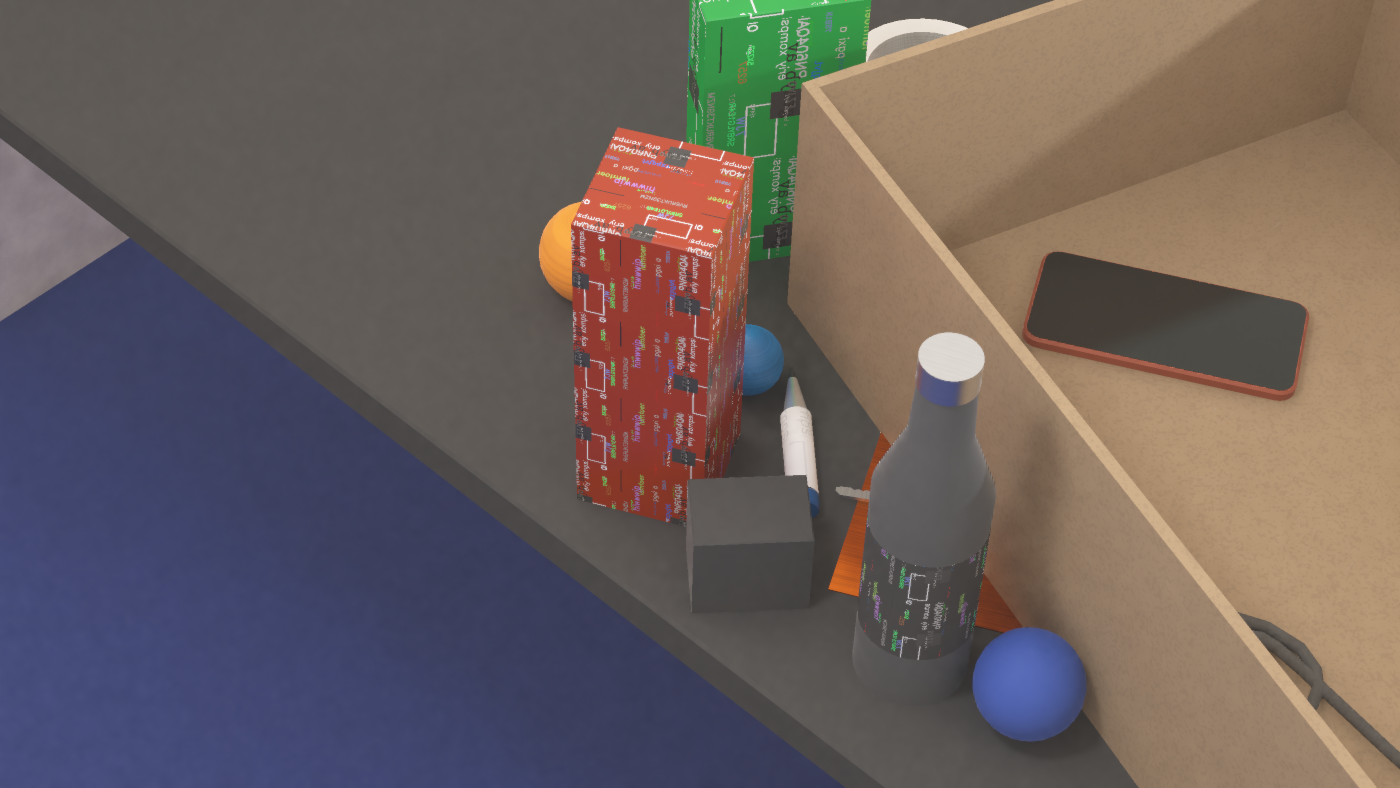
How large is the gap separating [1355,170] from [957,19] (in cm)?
27.3

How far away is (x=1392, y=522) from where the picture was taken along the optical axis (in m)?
1.41

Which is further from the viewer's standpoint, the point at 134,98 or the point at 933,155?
the point at 134,98

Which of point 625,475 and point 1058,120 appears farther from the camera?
point 1058,120

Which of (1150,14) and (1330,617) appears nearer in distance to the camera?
(1330,617)

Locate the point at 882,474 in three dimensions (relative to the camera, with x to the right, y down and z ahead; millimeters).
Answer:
(86, 38, 1234)

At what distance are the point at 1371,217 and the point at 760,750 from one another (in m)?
0.70

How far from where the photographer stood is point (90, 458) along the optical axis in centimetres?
221.3

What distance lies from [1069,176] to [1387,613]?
334 mm

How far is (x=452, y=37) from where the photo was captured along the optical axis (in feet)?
5.47

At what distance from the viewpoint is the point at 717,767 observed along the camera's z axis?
2.02 m

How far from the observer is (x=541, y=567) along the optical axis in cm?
214.5

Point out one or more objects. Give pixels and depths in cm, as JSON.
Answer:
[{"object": "bottle", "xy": [927, 536], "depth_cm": 122.5}, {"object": "phone", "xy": [1167, 325], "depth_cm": 149.5}]

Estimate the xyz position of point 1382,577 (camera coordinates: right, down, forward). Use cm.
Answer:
(36.3, 9.8, 138.6)

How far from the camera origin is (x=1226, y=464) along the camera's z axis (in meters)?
1.44

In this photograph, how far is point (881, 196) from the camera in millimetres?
1344

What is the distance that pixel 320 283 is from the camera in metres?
1.52

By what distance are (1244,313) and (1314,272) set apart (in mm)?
65
